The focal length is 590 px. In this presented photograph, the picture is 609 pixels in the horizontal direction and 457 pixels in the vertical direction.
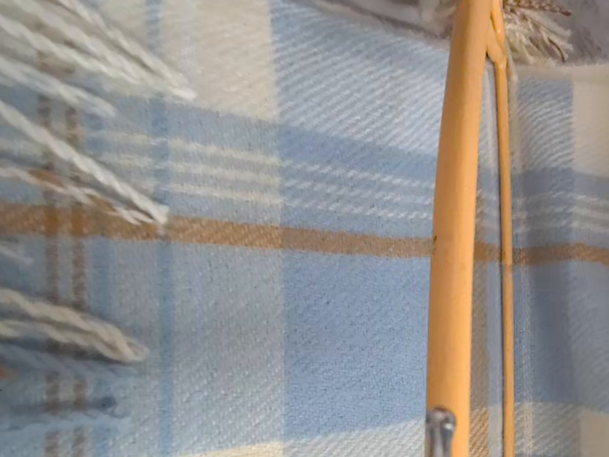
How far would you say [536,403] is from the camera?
0.679 feet

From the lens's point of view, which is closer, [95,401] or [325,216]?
[95,401]

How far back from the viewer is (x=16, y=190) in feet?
0.501

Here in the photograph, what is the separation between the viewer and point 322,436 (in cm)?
18.0

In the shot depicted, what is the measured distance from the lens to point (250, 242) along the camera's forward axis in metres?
0.180

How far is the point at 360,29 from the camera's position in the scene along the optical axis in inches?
8.37

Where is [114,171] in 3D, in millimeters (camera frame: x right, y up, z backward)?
(-46, 11, -165)

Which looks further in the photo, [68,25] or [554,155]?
[554,155]

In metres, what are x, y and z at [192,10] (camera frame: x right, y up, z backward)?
(-0.029, 0.055, -0.187)

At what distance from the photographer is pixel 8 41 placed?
159 mm

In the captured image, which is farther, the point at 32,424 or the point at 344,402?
the point at 344,402

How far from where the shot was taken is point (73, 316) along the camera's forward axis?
0.154 meters

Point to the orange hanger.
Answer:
(456, 225)

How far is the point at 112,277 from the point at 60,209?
18 millimetres

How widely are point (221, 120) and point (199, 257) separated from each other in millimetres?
38

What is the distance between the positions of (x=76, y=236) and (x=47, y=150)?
19 millimetres

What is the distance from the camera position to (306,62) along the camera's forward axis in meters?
0.200

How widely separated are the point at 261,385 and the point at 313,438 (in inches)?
0.92
